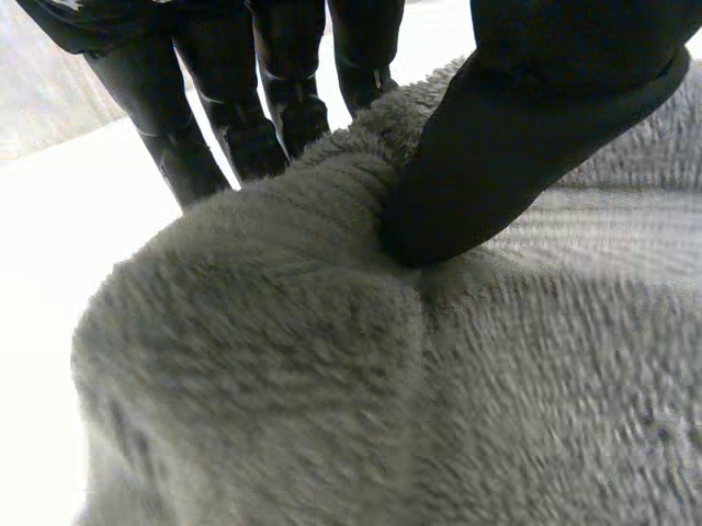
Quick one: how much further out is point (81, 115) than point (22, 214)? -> Close to 16.5cm.
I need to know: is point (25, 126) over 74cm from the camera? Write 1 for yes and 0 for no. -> 0
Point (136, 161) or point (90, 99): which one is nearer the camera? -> I'd say point (136, 161).
